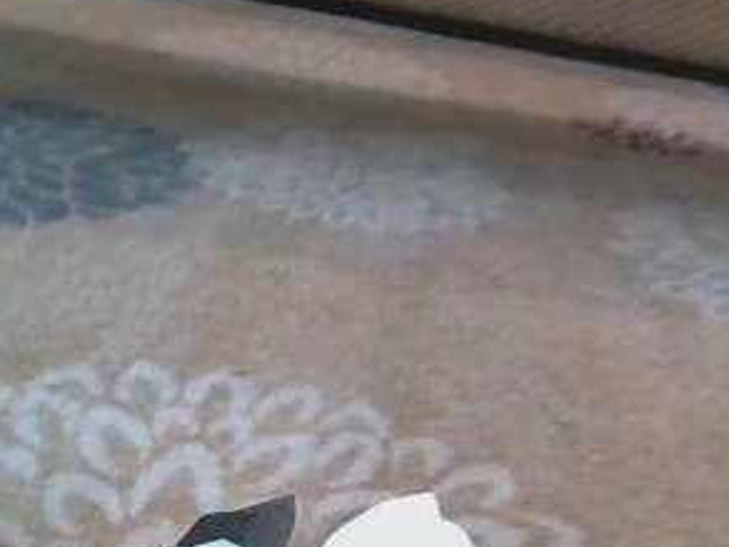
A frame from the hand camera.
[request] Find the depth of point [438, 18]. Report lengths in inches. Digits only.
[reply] 78.0
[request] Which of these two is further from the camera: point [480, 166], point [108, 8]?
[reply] point [108, 8]
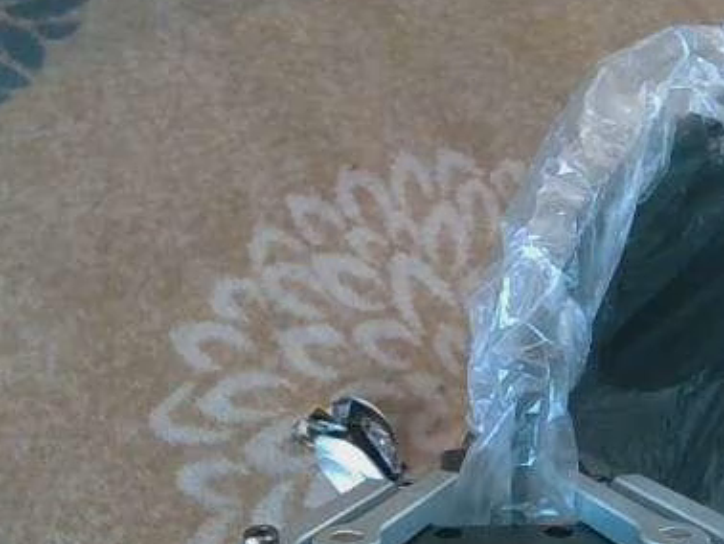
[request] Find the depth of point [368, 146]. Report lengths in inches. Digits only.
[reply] 25.1
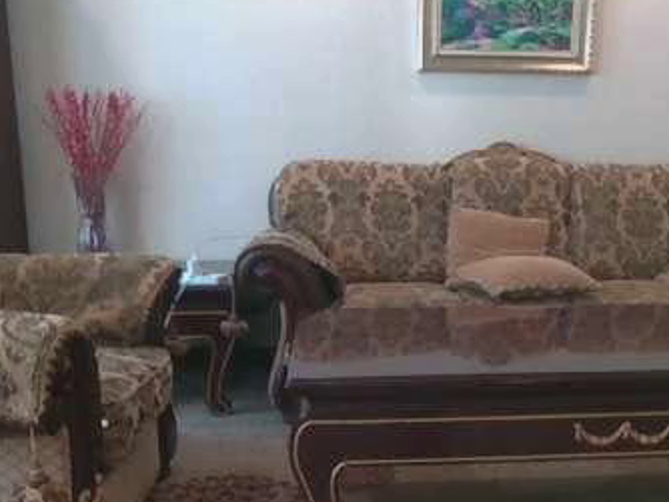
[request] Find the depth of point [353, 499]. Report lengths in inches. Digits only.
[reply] 86.7
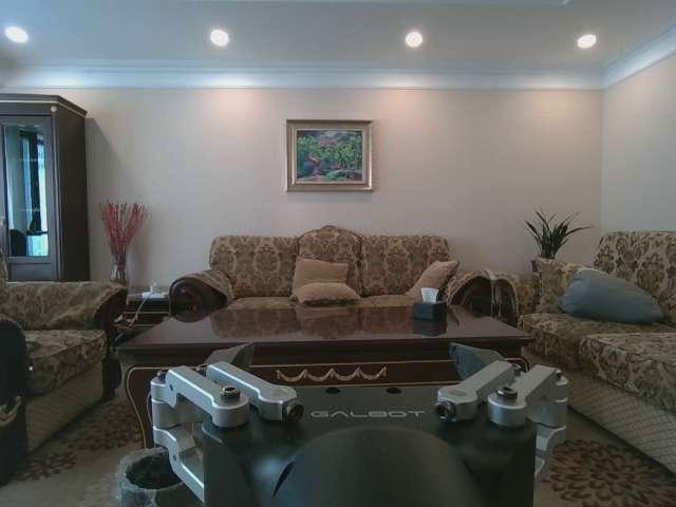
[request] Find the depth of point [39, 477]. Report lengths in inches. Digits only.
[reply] 63.6
